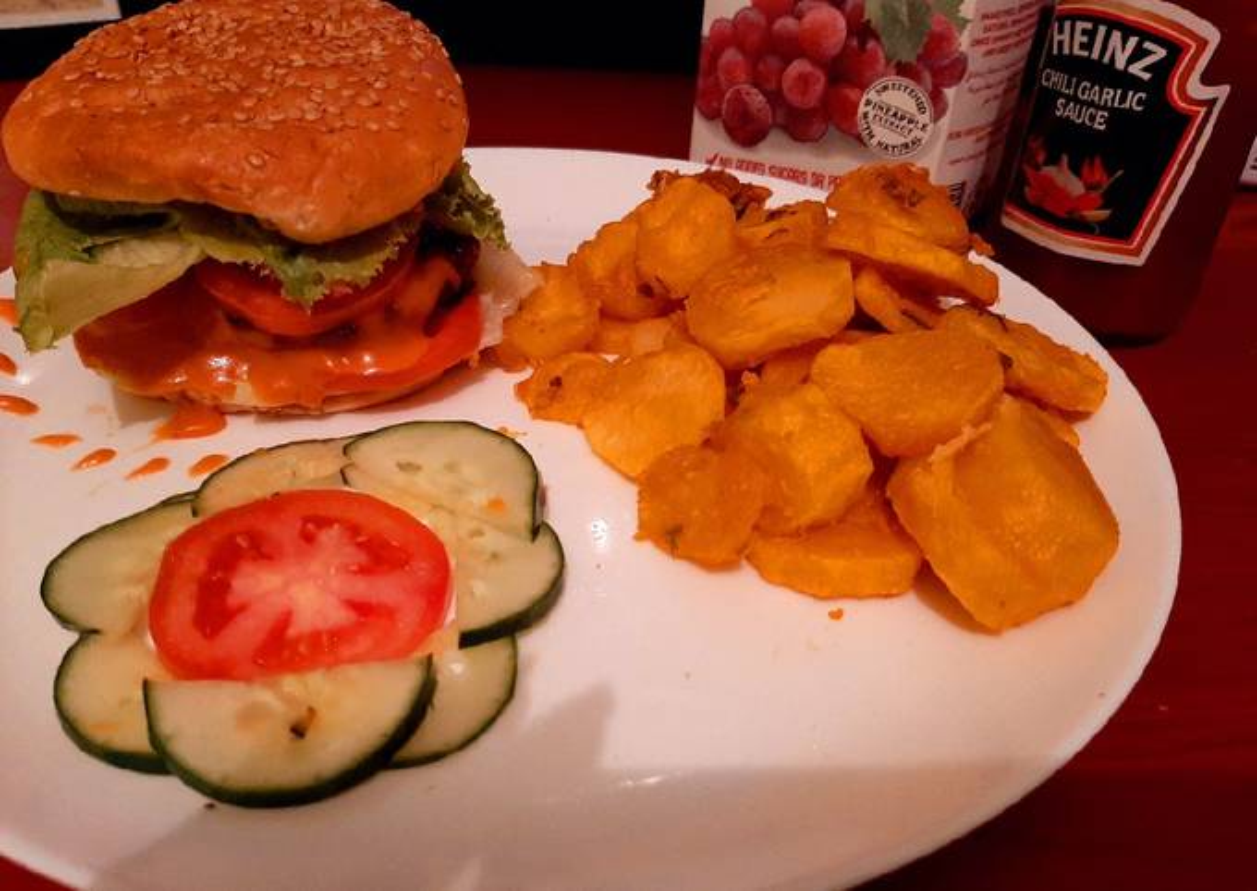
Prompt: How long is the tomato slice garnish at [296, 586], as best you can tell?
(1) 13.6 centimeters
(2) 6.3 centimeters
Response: 2

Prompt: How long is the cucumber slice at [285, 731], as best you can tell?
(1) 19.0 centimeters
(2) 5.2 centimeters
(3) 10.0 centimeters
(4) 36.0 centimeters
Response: 2

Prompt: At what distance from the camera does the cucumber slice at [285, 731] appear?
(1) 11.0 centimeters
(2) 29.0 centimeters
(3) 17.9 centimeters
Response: 2

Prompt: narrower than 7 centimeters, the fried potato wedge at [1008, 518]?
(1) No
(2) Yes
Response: 2

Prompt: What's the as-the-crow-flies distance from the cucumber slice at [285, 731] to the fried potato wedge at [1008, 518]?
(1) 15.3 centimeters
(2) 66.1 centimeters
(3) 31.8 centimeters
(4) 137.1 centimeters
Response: 1

